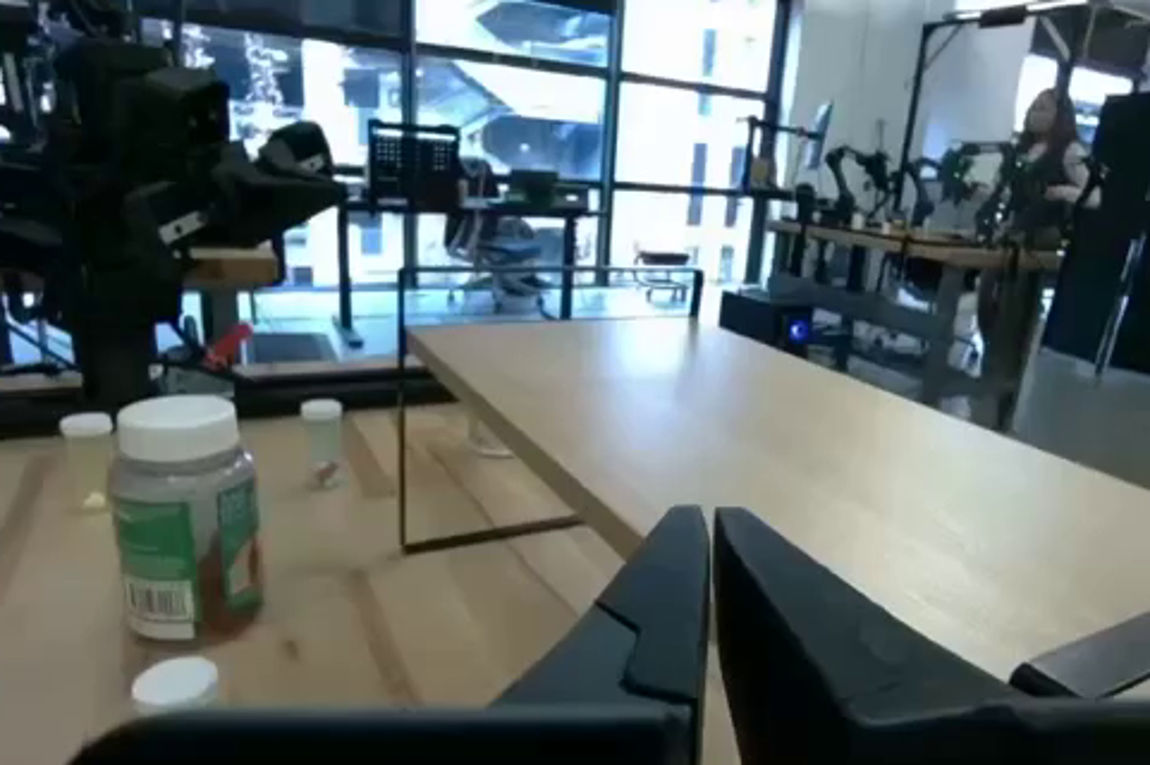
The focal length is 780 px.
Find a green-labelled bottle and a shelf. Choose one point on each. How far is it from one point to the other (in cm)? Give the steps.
Green-labelled bottle: at (185, 539), depth ≈ 36.3 cm
Shelf: at (849, 469), depth ≈ 28.0 cm
Gap in the image plane ≈ 29.3 cm
Depth gap = 36.3 - 28.0 = 8.3 cm
Distance = √(gap in the image plane² + depth gap²) = √(29.3² + 8.3²) = 30.5 cm
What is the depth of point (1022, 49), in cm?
380.4
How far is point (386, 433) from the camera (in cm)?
67.6
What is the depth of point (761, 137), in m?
4.492
